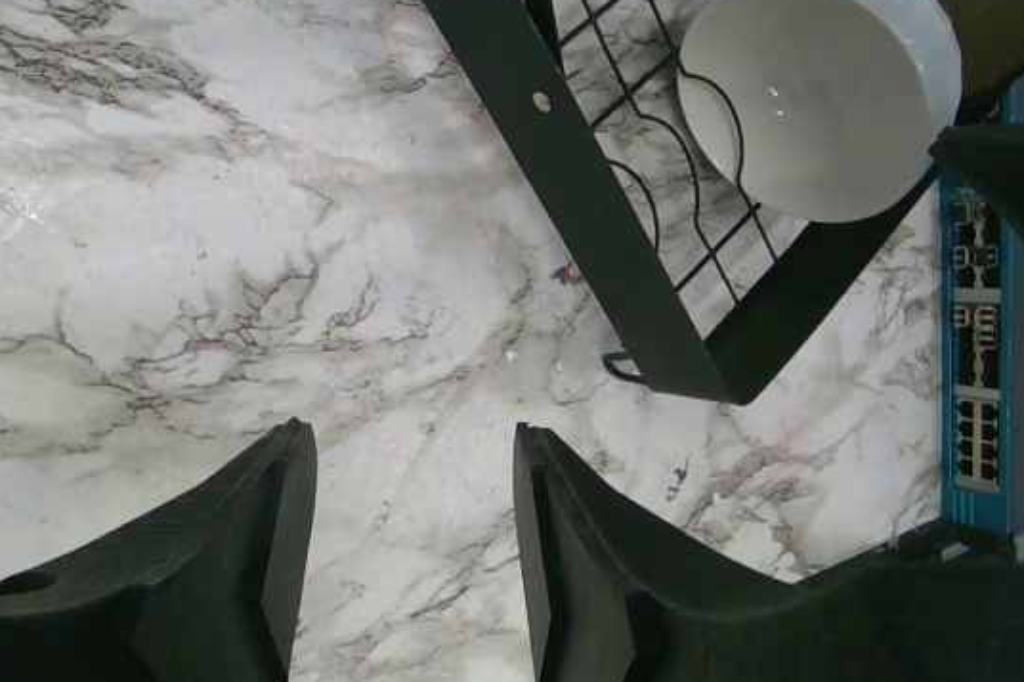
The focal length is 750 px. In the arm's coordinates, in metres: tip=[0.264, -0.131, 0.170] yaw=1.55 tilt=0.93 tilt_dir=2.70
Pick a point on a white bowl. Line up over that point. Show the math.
White bowl: pixel (830, 48)
Where the gripper would land: (230, 380)
Offset right in the image ≈ 0.210 m
Offset up in the image ≈ 0.130 m
Image right, in the arm's axes = (cos(yaw), sin(yaw)) = (cos(1.55), sin(1.55)) = (0.021, 1.000)
Image up, in the arm's axes = (-sin(yaw), cos(yaw)) = (-1.000, 0.021)
Move = offset right * image right + offset up * image up = 0.210 * (0.021, 1.000) + 0.130 * (-1.000, 0.021) = (-0.126, 0.213) m
Goal = tip + move = (0.264, -0.131) + (-0.126, 0.213) = (0.138, 0.082) m
Length of the move = sqrt((-0.126)^2 + 0.213^2) = 0.247 m
Lined up already (within 0.02 m)? 0.247 >= 0.02, so no
